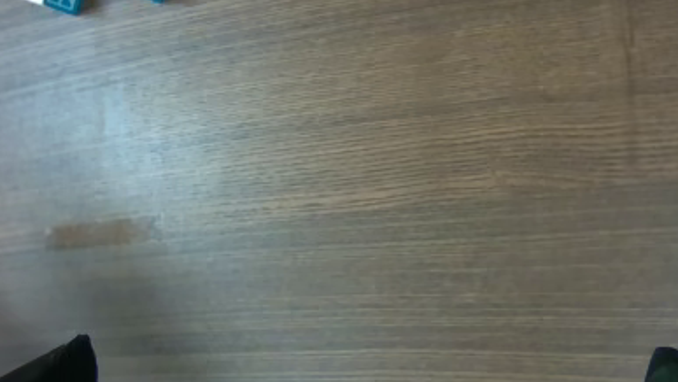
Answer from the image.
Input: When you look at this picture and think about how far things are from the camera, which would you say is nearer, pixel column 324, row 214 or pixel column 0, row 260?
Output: Pixel column 324, row 214
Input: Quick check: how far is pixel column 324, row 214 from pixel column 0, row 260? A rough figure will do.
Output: About 24 centimeters
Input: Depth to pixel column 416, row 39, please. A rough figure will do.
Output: About 33 centimeters
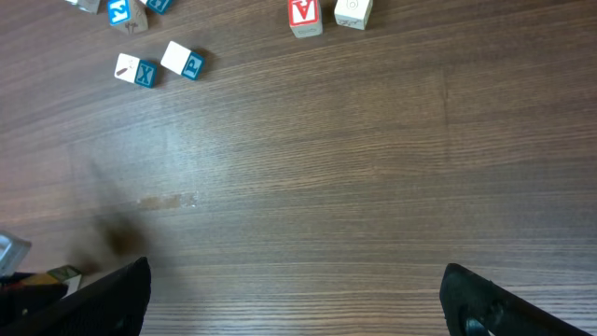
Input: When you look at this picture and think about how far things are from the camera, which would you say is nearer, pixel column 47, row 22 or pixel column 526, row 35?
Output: Pixel column 526, row 35
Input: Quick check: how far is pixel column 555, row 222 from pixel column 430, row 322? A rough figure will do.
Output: About 15 centimeters
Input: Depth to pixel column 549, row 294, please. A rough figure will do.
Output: About 29 centimeters
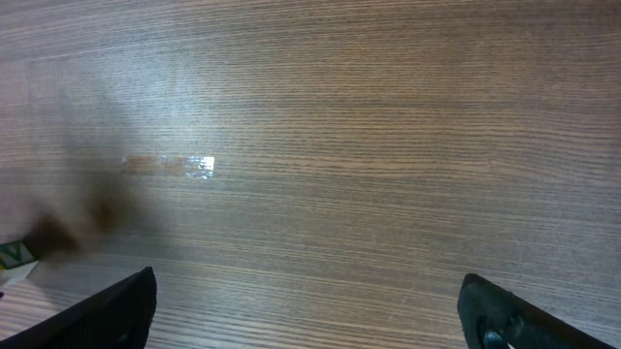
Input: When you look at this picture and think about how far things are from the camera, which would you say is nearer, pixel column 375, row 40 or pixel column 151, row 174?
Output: Pixel column 375, row 40
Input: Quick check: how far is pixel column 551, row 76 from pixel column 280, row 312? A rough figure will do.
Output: About 26 centimeters
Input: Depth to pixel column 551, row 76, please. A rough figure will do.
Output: About 21 centimeters
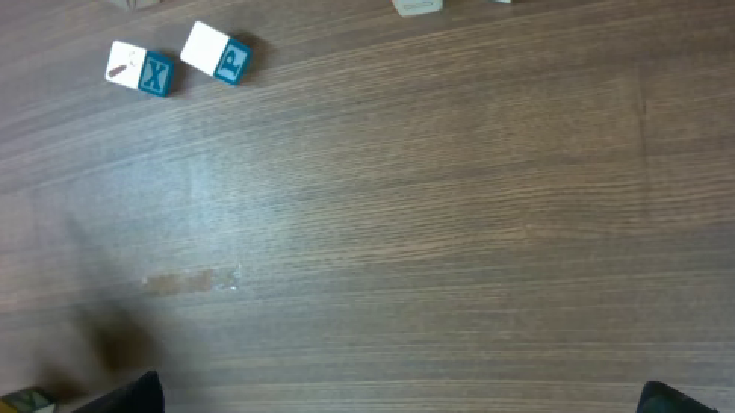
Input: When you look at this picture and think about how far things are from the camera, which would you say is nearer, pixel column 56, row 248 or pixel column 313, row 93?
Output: Pixel column 313, row 93
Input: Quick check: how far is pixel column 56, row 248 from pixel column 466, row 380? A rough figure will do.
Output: About 36 centimeters
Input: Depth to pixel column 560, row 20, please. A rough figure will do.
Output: About 31 centimeters
